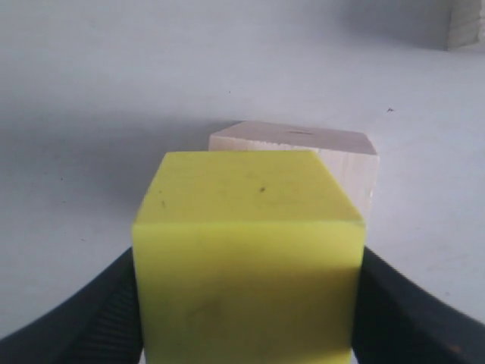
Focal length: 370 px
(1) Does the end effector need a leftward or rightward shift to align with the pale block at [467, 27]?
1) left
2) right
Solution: 2
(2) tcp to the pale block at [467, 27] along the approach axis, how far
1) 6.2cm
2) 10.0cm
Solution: 2
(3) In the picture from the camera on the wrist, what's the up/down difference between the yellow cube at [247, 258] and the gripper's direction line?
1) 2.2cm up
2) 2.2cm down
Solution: 1
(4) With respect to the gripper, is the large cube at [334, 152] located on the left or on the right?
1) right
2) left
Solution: 1
